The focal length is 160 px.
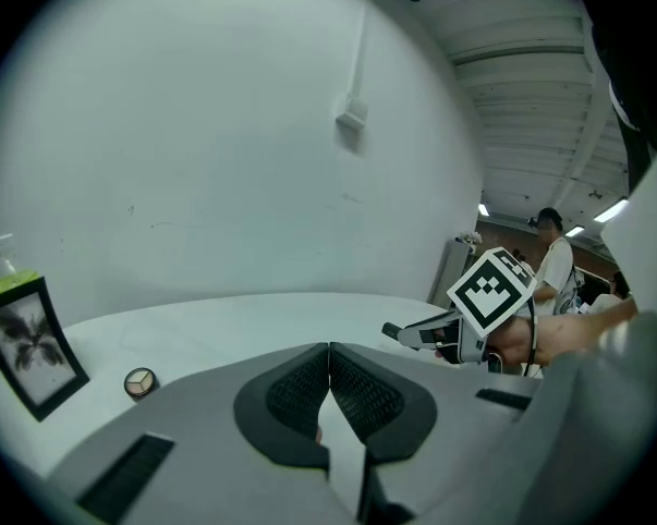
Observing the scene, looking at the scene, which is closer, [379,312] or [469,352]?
[469,352]

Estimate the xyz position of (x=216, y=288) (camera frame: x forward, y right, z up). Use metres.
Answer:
(0.383, -0.295, -0.067)

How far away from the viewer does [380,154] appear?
537 millimetres

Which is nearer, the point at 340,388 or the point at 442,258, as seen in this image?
the point at 340,388

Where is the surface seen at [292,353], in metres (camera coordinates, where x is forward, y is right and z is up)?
(0.089, -0.021, -0.054)

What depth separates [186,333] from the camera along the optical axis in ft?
0.793

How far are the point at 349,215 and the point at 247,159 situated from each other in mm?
345

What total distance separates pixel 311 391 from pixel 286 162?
0.467m

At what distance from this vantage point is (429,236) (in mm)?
897

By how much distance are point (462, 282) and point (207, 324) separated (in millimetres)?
432

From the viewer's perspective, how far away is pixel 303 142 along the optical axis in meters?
0.391

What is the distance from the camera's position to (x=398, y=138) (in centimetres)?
56.0

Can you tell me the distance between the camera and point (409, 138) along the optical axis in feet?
1.944

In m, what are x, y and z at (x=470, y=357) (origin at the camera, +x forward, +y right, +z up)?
(0.134, 0.157, -0.106)

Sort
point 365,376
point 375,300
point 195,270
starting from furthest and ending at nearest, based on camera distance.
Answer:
point 375,300 → point 195,270 → point 365,376

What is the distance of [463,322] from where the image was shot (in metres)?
0.148

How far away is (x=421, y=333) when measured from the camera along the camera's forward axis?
7.96 inches

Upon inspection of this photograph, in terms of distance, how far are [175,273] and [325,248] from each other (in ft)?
1.398

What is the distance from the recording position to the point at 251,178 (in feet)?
1.171

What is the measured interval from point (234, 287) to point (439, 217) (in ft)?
3.722

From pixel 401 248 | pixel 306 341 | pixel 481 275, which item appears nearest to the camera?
pixel 481 275

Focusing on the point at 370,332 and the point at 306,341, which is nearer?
the point at 306,341

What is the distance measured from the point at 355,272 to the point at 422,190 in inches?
22.01
